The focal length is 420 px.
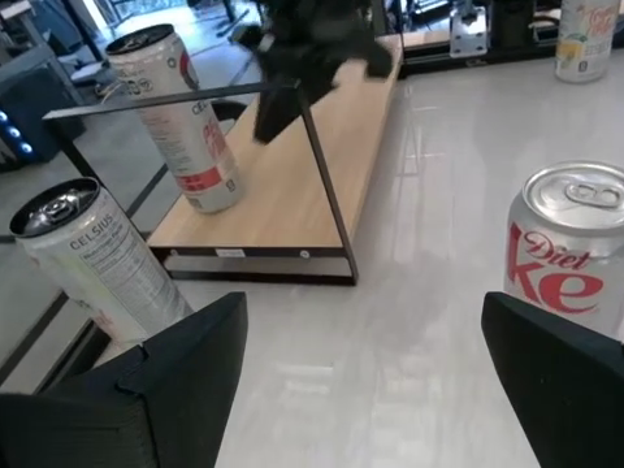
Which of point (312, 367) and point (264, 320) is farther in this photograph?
point (264, 320)

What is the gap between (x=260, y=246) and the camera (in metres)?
0.360

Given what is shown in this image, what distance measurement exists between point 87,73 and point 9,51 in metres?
0.597

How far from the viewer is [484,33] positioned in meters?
0.603

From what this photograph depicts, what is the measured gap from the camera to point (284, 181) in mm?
426

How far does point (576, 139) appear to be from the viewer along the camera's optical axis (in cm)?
43.3

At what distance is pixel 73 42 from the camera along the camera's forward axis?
3.785 m

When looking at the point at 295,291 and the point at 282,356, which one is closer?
the point at 282,356

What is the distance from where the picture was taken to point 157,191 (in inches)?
94.46

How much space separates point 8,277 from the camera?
2.072m

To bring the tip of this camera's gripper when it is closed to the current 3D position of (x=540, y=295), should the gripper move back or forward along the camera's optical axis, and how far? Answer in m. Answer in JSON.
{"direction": "forward", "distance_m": 0.114}

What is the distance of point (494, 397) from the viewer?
266 millimetres

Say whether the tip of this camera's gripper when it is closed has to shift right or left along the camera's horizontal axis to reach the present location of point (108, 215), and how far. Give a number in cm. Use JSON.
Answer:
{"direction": "left", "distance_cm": 13.6}

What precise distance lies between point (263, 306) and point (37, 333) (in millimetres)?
1716

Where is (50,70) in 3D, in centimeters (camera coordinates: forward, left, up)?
(313.9, 191.8, 119.5)

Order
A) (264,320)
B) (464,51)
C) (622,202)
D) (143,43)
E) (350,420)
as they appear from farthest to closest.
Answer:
(464,51) > (264,320) > (143,43) > (350,420) > (622,202)

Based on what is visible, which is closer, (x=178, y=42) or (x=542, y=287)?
(x=542, y=287)

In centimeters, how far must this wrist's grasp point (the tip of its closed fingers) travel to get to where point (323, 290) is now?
26.4

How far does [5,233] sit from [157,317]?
2.661 metres

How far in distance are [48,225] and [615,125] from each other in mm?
519

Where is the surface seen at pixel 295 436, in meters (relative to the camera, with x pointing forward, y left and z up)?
(0.282, 0.011, -0.136)

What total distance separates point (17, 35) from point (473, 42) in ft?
12.304

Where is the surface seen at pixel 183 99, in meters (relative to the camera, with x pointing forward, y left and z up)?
(0.265, 0.080, 0.084)

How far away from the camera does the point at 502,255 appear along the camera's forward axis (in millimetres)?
348

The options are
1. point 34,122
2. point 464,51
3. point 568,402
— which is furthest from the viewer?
point 34,122

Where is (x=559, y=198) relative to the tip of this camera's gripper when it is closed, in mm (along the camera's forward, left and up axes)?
(98, -111, 38)

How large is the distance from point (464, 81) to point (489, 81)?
34mm
